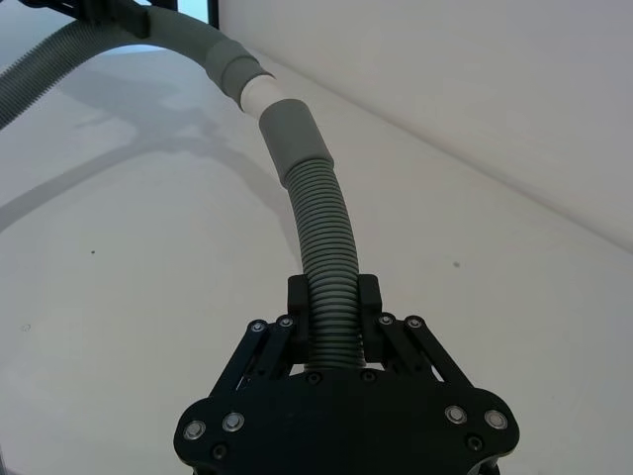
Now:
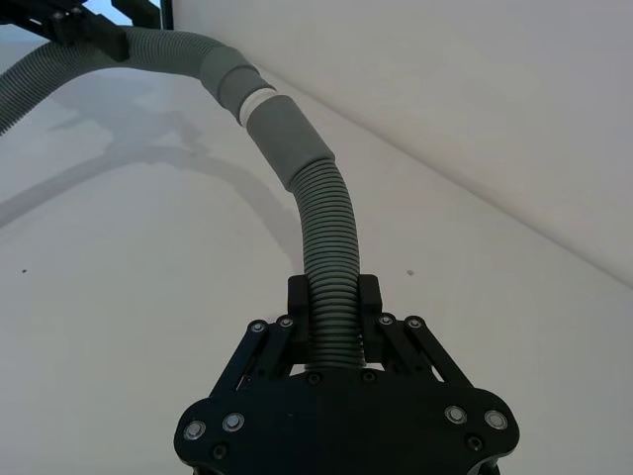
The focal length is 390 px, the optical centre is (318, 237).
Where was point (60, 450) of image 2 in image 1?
[130, 412]
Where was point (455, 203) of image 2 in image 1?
[499, 199]
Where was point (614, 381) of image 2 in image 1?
out of view
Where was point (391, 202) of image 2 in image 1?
[434, 198]
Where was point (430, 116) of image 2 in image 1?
[472, 115]
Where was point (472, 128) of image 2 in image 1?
[515, 124]
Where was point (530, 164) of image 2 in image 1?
[578, 158]
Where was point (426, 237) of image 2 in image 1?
[471, 231]
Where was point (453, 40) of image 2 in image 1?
[496, 38]
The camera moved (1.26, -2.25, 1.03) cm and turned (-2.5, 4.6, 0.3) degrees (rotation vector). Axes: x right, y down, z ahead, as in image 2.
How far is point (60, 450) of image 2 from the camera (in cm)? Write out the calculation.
Match in image 1: (130, 412)
Lens distortion: small
Corrected for the turn = (130, 412) rotated by (2.5, -4.6, -0.3) degrees = (95, 400)
Disparity in y = 400 - 450 = -50 px
Pixels from centre = 400 - 237 = 163 px
Depth = (focal length × move down - pixels from centre × move ahead) / disparity = (390 × (-2.25) - 163 × 1.03) / (-50) = (-877.5 - 167.89) / (-50) = -1045.39 / (-50) = 20.9 cm
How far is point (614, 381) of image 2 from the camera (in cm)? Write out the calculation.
Match in image 1: out of view, so can't triangulate
Depth by eye ≈ 28.7 cm
